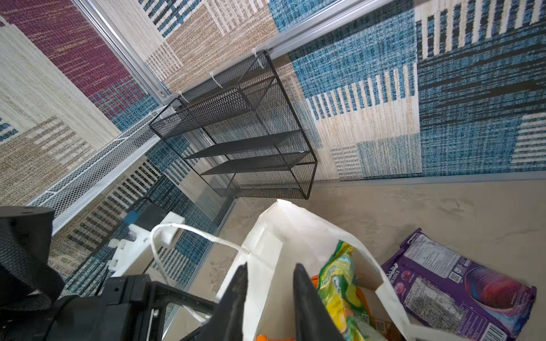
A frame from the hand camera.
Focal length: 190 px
range to the surface at x=68, y=70 = 45 cm.
lens-to-surface at x=303, y=293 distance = 7 cm.
depth reading for the surface at x=430, y=176 = 47 cm.
distance from the surface at x=430, y=176 to the surface at x=303, y=293 = 55 cm.
the surface at x=165, y=36 observed depth = 47 cm.
viewer distance to the surface at x=47, y=151 = 42 cm.
viewer distance to the surface at x=448, y=149 = 41 cm.
the surface at x=316, y=141 distance from lens = 53 cm.
